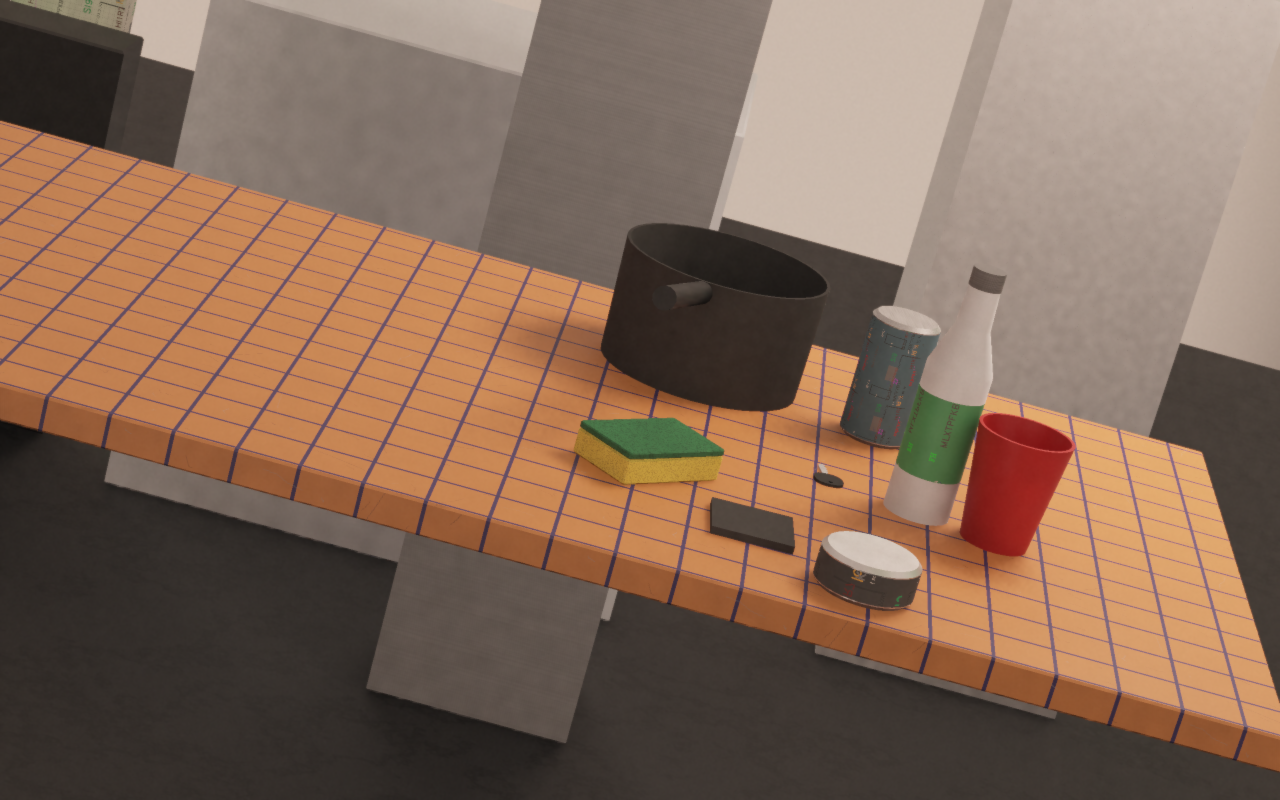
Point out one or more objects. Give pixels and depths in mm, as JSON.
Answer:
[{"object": "sponge", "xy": [648, 450], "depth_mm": 2592}, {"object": "can", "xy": [888, 376], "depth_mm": 2840}]

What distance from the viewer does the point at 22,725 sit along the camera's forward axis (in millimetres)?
3870

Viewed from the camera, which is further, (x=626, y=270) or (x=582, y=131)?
(x=582, y=131)

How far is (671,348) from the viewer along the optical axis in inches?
111.89

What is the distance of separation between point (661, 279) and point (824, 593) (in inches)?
18.69

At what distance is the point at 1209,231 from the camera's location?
4.544 m

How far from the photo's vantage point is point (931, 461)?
267.3 centimetres

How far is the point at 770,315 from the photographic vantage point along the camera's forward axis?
2.832m

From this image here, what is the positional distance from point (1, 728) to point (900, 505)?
158.3 cm

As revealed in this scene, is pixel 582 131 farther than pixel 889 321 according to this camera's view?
Yes

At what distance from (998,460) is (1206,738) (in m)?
0.330

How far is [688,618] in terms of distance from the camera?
4.799m

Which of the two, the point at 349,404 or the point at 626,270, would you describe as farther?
the point at 626,270

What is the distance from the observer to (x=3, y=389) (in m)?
2.427

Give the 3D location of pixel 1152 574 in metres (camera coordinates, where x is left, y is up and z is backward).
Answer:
(-0.457, -0.156, -2.725)

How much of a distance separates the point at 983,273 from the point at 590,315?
1.713ft

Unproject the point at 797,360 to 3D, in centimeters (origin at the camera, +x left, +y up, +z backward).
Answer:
(-14.9, 3.7, -288.5)

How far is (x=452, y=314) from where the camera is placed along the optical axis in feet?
9.553
